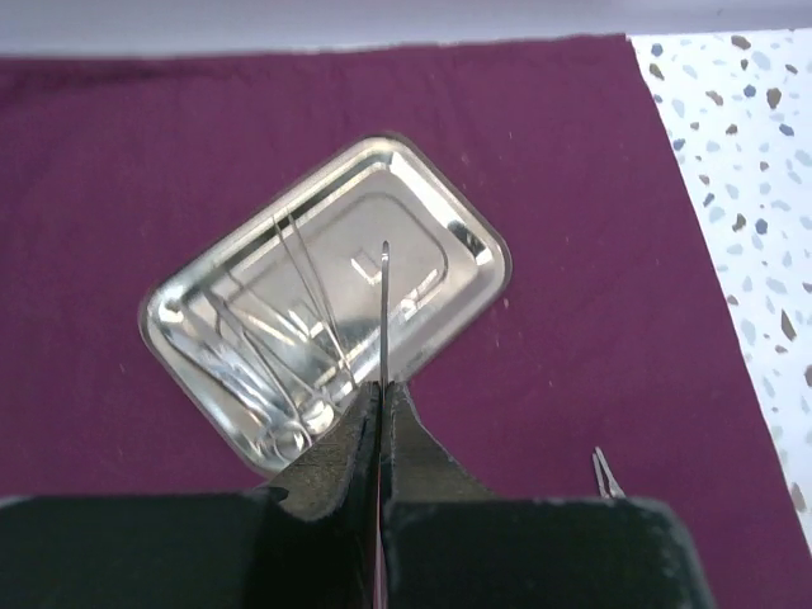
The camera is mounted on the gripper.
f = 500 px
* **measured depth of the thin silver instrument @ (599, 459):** 36.3 centimetres
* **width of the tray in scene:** 14.7 centimetres
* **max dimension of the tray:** 25.2 centimetres
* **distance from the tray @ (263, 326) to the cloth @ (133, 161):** 16.6 centimetres
